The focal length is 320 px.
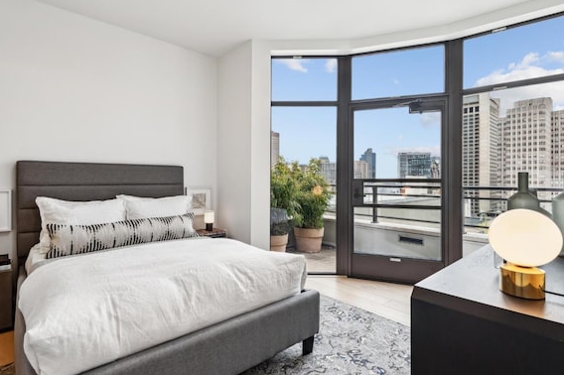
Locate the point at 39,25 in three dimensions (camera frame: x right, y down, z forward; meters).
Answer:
(-2.26, -1.51, 2.83)

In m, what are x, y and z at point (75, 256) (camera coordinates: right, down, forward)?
(-1.48, 0.50, 2.22)

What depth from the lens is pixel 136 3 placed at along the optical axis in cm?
289

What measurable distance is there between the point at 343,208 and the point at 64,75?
3307mm

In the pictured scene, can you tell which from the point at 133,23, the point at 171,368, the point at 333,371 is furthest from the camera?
the point at 133,23

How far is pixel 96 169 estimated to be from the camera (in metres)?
3.10

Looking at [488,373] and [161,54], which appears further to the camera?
[161,54]

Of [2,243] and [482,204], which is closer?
[2,243]

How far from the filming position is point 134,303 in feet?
4.71

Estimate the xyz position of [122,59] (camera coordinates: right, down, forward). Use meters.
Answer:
(-1.74, -1.40, 3.37)

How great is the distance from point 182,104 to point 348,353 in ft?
10.6

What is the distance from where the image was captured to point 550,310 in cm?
76

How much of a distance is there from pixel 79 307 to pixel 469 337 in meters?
1.42

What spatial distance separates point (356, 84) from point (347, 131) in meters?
0.58

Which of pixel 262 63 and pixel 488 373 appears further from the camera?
pixel 262 63

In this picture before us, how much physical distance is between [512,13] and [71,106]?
4292 millimetres

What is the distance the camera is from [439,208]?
3619mm

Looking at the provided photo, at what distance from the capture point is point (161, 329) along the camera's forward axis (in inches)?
57.7

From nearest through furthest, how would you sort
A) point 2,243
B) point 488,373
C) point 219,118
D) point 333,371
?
point 488,373 → point 333,371 → point 2,243 → point 219,118

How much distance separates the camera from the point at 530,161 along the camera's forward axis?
3.09 meters

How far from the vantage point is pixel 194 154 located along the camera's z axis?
4.00 meters

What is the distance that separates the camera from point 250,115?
3.74 m

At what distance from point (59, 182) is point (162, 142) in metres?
1.17
